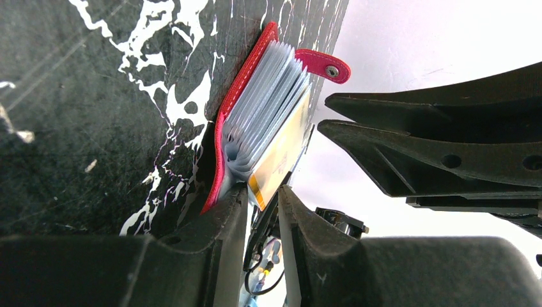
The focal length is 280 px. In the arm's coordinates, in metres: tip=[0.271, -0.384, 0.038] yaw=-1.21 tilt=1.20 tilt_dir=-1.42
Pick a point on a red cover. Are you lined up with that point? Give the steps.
Red cover: at (317, 61)
Where the gripper would land, going straight down: (259, 188)
Error right in the picture ~ 0.075 m
Error up in the picture ~ 0.026 m
Picture right, in the arm's axes = (cos(yaw), sin(yaw)) = (cos(-1.21), sin(-1.21)) = (0.353, -0.936)
Picture up, in the arm's axes = (-sin(yaw), cos(yaw)) = (0.936, 0.353)
Move = error right * picture right + error up * picture up = 0.075 * (0.353, -0.936) + 0.026 * (0.936, 0.353) = (0.051, -0.061) m
New position = tip + move = (0.271, -0.384) + (0.051, -0.061) = (0.322, -0.445) m
Length of the move = sqrt(0.051**2 + (-0.061)**2) = 0.080 m
Lined up (within 0.02 m)? 0.080 >= 0.02, so no
